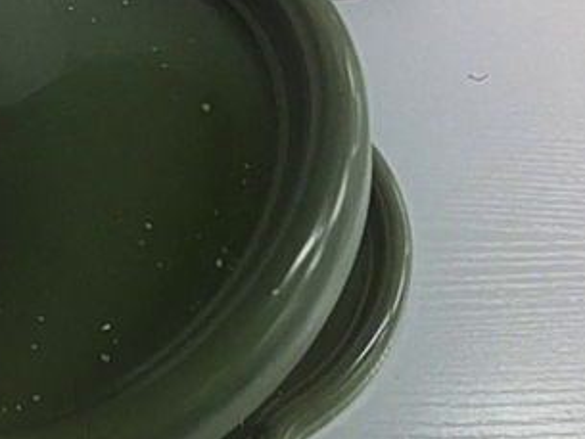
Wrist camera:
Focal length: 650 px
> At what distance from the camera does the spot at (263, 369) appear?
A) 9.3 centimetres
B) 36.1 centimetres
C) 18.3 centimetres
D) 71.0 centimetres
A) 9.3 centimetres
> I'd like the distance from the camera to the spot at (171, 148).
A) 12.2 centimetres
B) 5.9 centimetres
A) 12.2 centimetres
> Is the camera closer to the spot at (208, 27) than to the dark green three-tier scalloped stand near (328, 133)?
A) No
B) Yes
A) No
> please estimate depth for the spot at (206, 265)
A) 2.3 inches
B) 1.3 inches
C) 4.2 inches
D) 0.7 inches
C) 4.2 inches
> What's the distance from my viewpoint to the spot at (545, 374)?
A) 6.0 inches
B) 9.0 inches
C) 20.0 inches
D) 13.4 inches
B) 9.0 inches
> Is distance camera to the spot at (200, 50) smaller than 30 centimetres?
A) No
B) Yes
B) Yes
